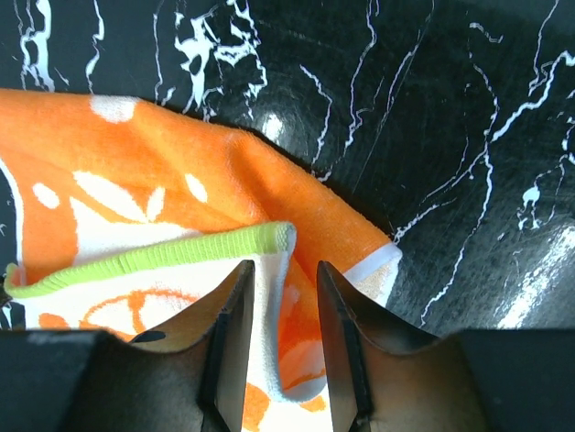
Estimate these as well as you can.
Q1. So how far away from us is the green hem located at [157, 259] in this picture in mm? Answer in JSON.
A1. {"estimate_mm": 198}

Q2. So how far away from us is the surface at [225, 103] in this picture in mm? Answer in JSON.
A2. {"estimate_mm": 178}

Q3. So how far away from us is the surface at [51, 117] in this picture in mm? Answer in JSON.
A3. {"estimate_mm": 182}

Q4. So how far away from us is the surface at [36, 70] in this picture in mm? Answer in JSON.
A4. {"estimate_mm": 208}

Q5. So how far away from us is the surface at [213, 211] in this picture in mm? Answer in JSON.
A5. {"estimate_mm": 182}

Q6. So how far away from us is the surface at [443, 15] in this picture in mm? Answer in JSON.
A6. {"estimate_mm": 140}

Q7. Is the surface at [216, 375] more than 140 mm from where the picture was taken? Answer in JSON.
A7. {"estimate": false}

Q8. Now find how far the green hem located at [157, 259] is from the surface at [338, 152]. [mm] Answer in JSON.
A8. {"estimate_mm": 113}

